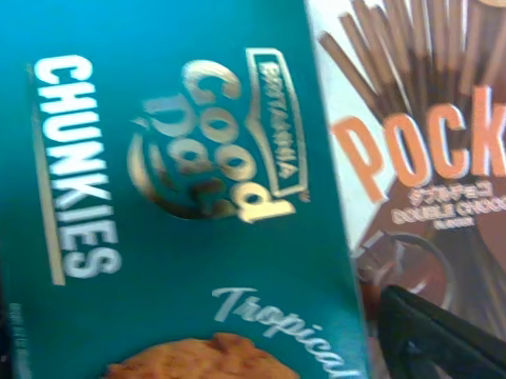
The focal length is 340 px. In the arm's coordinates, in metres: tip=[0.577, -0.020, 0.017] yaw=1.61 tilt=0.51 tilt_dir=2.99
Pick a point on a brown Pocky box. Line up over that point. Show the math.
Brown Pocky box: at (445, 137)
Spot straight below the gripper: (208, 313)
Gap right in the image ≈ 0.069 m
Gap up in the image ≈ 0.050 m
Image right, in the arm's axes = (cos(yaw), sin(yaw)) = (cos(1.61), sin(1.61)) = (-0.039, 0.999)
Image up, in the arm's axes = (-sin(yaw), cos(yaw)) = (-0.999, -0.039)
Move = gap right · image right + gap up · image up = 0.069 · (-0.039, 0.999) + 0.050 · (-0.999, -0.039) = (-0.053, 0.067) m
Target = tip + move = (0.577, -0.020) + (-0.053, 0.067) = (0.524, 0.047) m
Length of the move = √((-0.053)² + 0.067²) = 0.085 m
Lined up already (within 0.02 m)? 0.085 ≥ 0.02, so no
